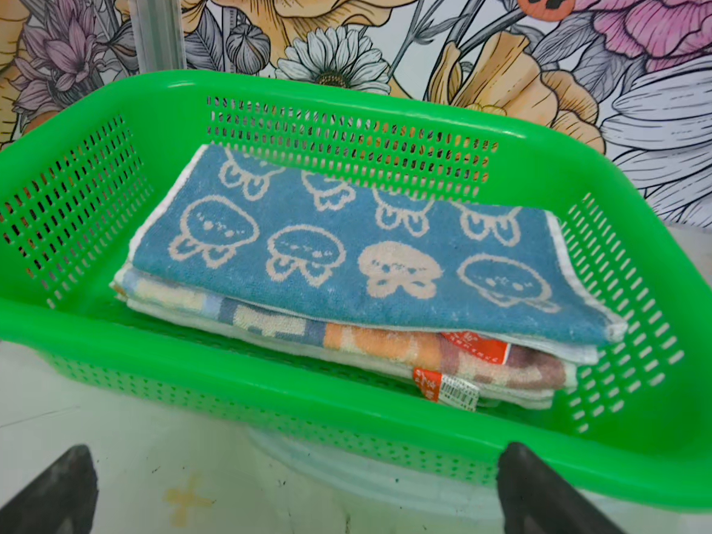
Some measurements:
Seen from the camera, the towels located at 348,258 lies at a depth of 0.262 m.
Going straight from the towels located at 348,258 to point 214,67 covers 0.319 m.
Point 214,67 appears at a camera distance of 0.442 m.
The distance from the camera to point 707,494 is 0.146 m.
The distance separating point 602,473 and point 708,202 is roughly 0.456 m.
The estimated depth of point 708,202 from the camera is 0.475 m.
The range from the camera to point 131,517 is 0.188 m.
